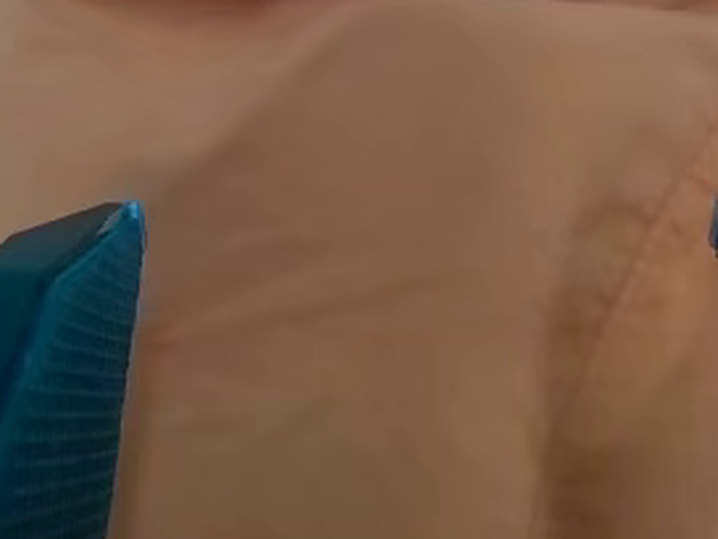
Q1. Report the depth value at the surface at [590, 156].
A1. About 4.9 inches from the camera.

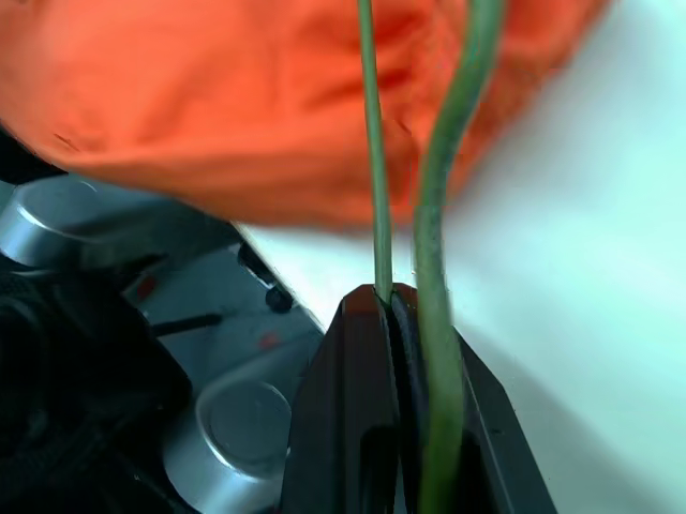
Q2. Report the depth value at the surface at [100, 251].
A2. About 13.4 inches from the camera.

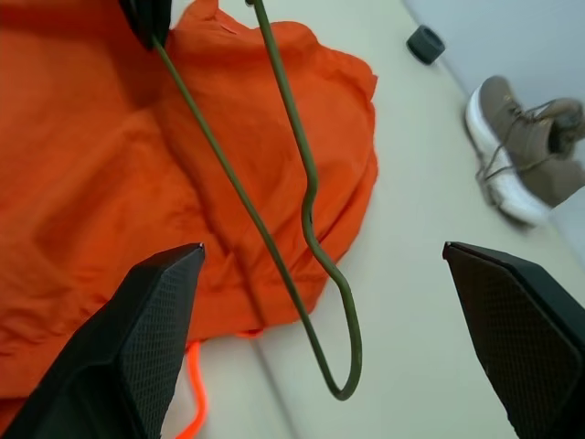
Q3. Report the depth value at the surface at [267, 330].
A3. About 8.9 inches from the camera.

